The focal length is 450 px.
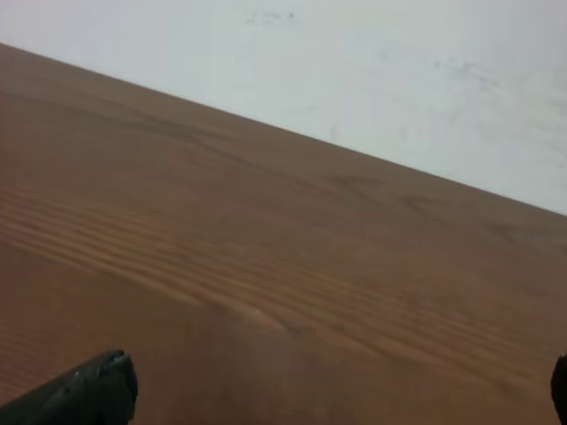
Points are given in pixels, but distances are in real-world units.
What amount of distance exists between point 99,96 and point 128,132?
0.339 feet

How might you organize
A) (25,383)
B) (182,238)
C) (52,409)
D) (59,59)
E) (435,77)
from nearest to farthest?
(52,409) < (25,383) < (182,238) < (435,77) < (59,59)

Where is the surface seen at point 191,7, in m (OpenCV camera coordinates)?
(-0.113, -0.259, 0.587)

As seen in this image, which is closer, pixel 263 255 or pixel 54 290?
pixel 54 290

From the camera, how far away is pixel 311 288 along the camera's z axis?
365mm

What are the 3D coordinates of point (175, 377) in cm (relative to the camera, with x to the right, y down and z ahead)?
(-6.3, 9.9, 27.7)

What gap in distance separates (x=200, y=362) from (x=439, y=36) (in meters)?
0.45

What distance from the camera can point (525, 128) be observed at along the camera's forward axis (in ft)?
1.77

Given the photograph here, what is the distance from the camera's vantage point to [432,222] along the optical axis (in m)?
0.49

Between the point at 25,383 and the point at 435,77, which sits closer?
the point at 25,383

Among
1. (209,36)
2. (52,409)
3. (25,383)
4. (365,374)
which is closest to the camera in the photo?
(52,409)

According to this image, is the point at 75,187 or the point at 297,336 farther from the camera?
the point at 75,187

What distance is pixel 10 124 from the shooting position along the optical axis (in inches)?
19.53

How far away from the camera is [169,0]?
591 mm

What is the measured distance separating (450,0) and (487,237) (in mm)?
280

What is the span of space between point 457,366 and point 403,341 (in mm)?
43

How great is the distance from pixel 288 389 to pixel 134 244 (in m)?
0.17

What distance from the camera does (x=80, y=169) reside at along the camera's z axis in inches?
17.65

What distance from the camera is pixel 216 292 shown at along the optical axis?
1.123 ft

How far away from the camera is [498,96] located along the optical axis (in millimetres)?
531

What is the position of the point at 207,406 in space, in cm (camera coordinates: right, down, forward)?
(-4.3, 11.2, 26.4)

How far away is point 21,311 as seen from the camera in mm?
300

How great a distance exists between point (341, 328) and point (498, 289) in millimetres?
182
